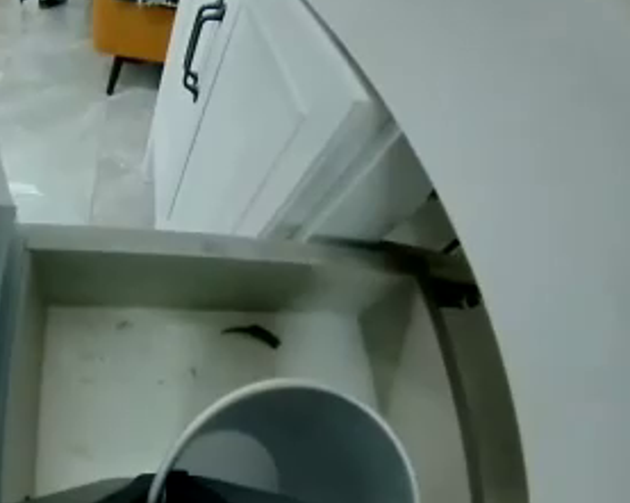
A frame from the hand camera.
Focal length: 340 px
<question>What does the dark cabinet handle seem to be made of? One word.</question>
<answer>Metal</answer>
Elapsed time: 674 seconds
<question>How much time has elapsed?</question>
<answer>674 seconds</answer>
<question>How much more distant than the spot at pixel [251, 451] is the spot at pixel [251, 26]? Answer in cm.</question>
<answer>Roughly 14.4 centimeters.</answer>
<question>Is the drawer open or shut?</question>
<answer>The drawer is open.</answer>
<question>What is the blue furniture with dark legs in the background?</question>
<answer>The furniture with dark legs is orange, not blue, and looks like a seat.</answer>
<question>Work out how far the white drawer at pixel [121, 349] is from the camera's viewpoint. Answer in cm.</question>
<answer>Roughly 15.2 centimeters.</answer>
